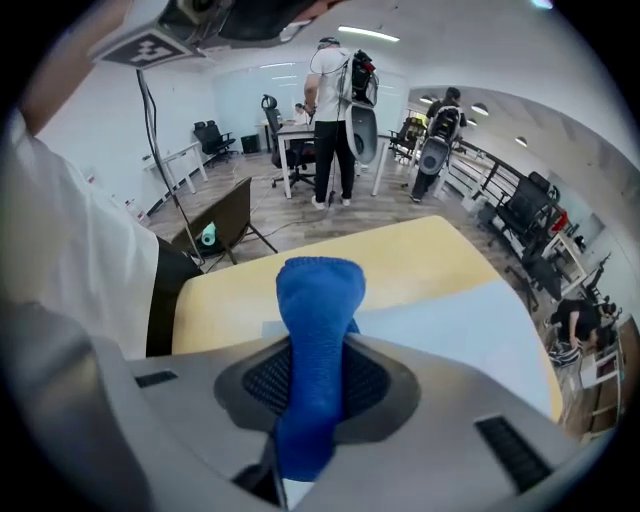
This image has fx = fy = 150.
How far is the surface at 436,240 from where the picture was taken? 0.28 metres
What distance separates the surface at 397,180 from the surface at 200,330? 2.97 metres
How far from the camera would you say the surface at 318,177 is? 1.43 metres
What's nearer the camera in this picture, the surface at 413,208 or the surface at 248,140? The surface at 413,208
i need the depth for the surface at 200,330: 0.17 metres
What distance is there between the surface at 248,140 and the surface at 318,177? 3.61 metres
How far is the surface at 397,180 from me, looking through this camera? 2.31 metres
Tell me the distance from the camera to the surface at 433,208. 1.79 metres
